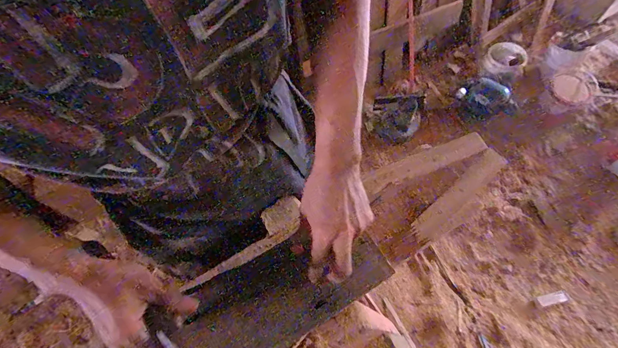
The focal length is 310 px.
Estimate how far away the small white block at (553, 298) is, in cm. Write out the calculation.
Edges: (538, 302), (568, 295)
True size ~ 11.3 cm
Apparent size = sqrt((568 - 538)**2 + (302 - 295)**2) = 31 px
Distance from the camera = focal length * true size / apparent size = 310 * 11.3 / 31 = 113.0 cm
